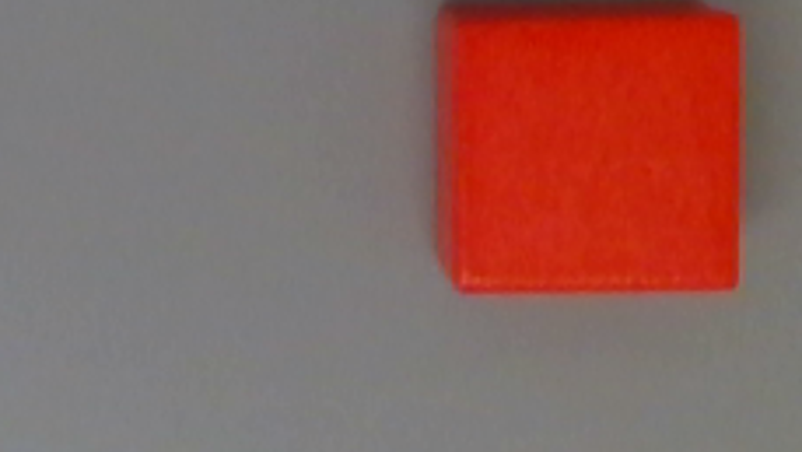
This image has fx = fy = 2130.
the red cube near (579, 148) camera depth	34.0 centimeters
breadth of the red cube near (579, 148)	4.7 centimeters
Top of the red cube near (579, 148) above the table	2.0 centimeters
